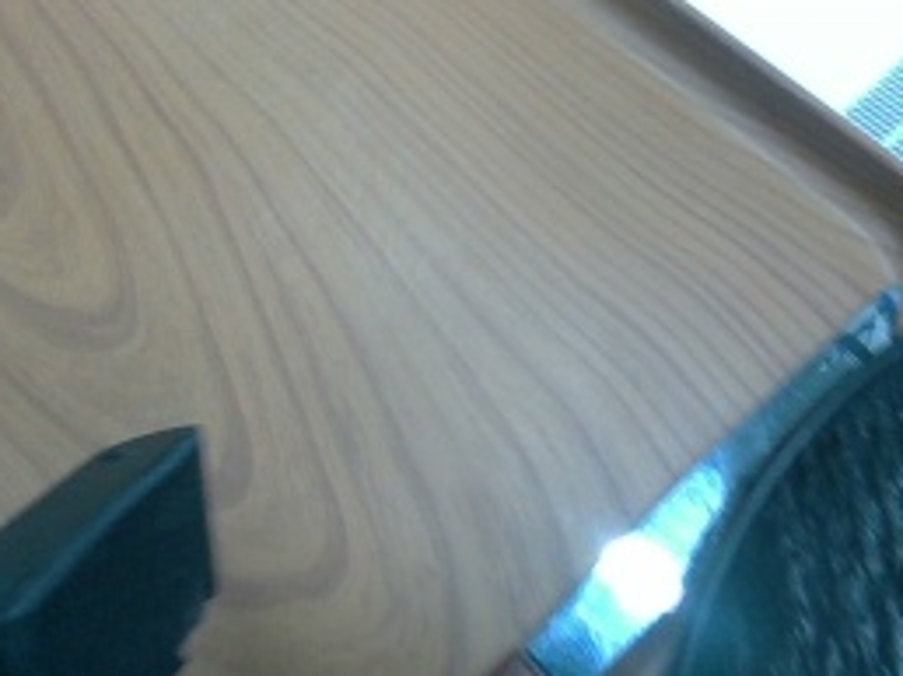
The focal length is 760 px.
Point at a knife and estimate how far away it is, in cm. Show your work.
Position in the image: (628, 597)
Edge pixels: (602, 549), (667, 613)
Size in the image = √((667 − 602)² + (613 − 549)²) = 91 px
Real size ≈ 1.7 cm
Distance from the camera = focal length × real size / size in the image = 760 × 1.7 / 91 = 14.2 cm
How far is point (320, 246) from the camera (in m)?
0.17
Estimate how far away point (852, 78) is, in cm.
17.9
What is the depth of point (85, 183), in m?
0.18
